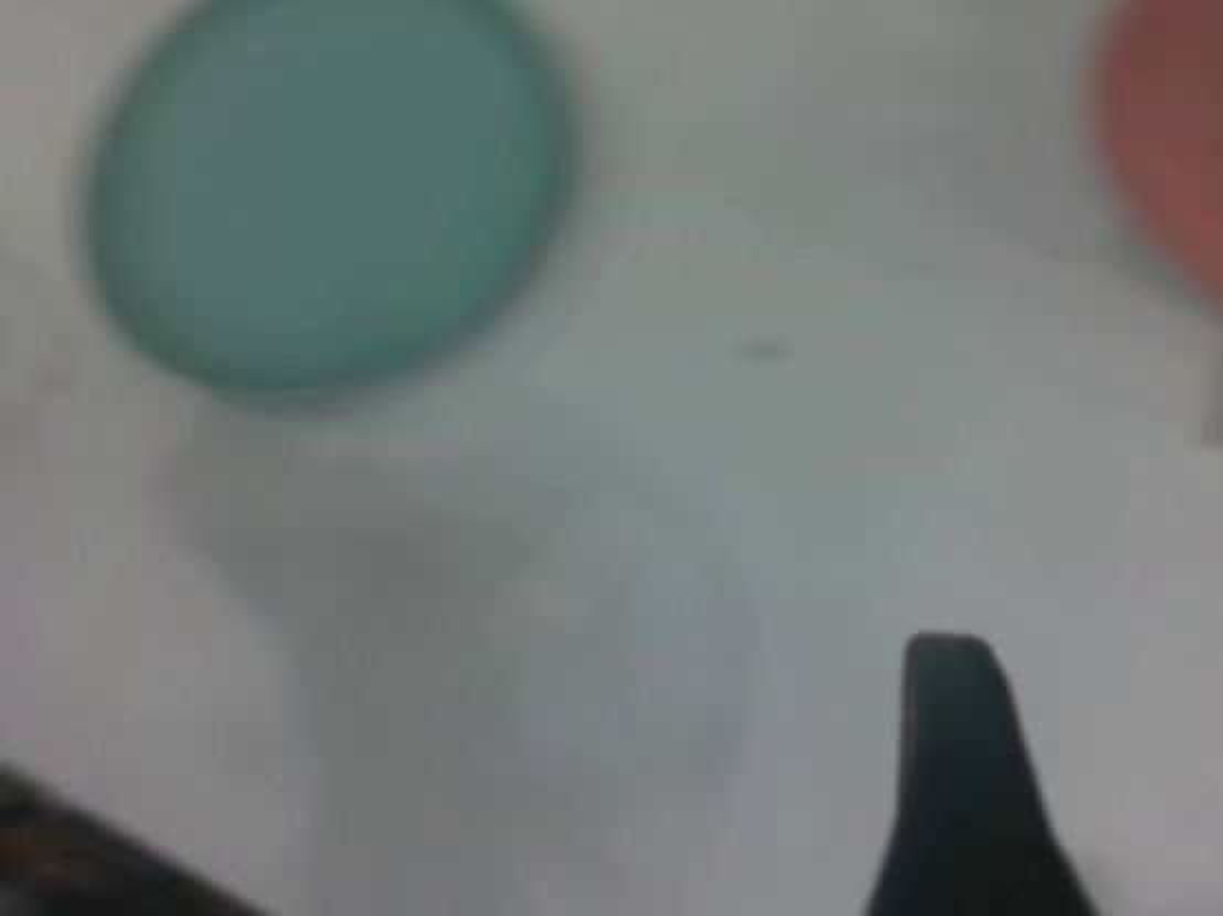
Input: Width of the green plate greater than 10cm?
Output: Yes.
